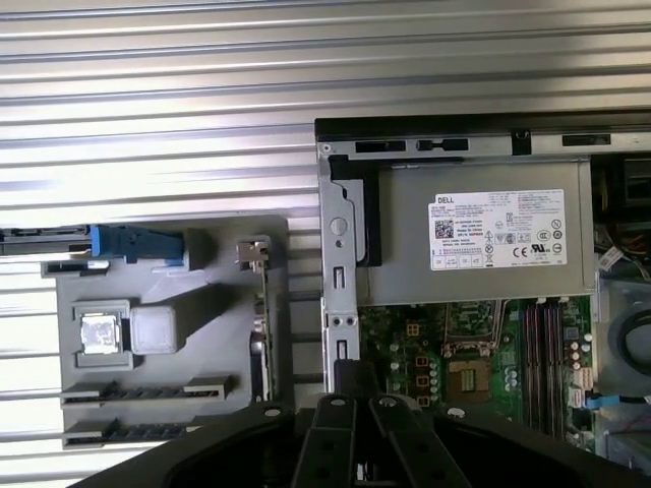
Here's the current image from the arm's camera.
Operator: Depth reading at the spot at pixel (551, 346)?
(A) 36 cm
(B) 87 cm
(C) 56 cm
Robot: A
Operator: How far from the camera would you say the spot at pixel (336, 314) is?
(A) 34 cm
(B) 13 cm
(C) 55 cm
(D) 21 cm
Robot: D
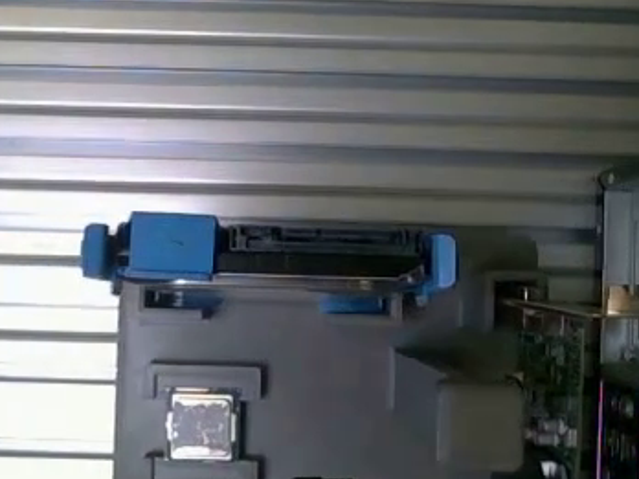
Operator: Depth reading at the spot at pixel (533, 465)?
(A) 55 cm
(B) 31 cm
Robot: B
Operator: How far from the camera would you say the spot at pixel (331, 384) is?
(A) 81 cm
(B) 120 cm
(C) 37 cm
(D) 55 cm
Robot: C
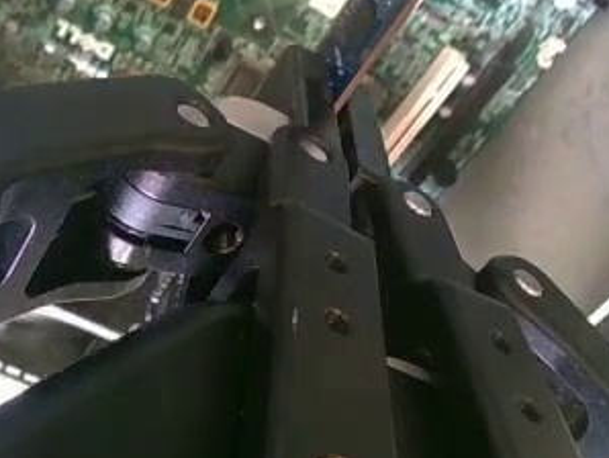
Operator: Depth reading at the spot at pixel (379, 162)?
(A) 10 cm
(B) 14 cm
Robot: B
Operator: How far from the camera would you say the spot at pixel (215, 250) is?
(A) 12 cm
(B) 6 cm
Robot: A
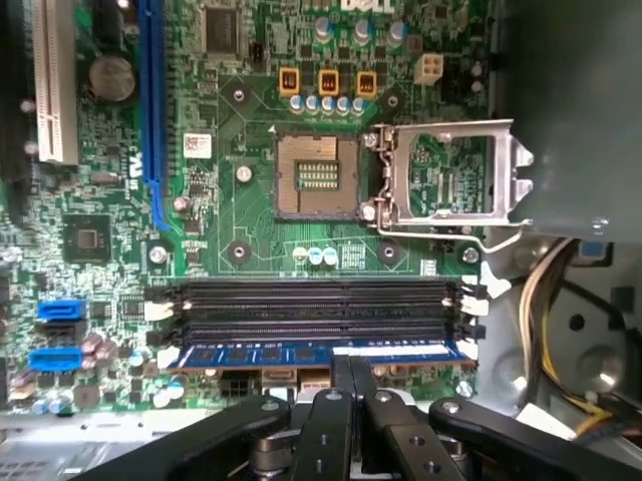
Operator: Depth reading at the spot at pixel (458, 268)?
(A) 21 cm
(B) 38 cm
Robot: A
Operator: How far from the camera would you say the spot at pixel (252, 366) is?
(A) 9 cm
(B) 18 cm
(C) 65 cm
(D) 34 cm
Robot: B
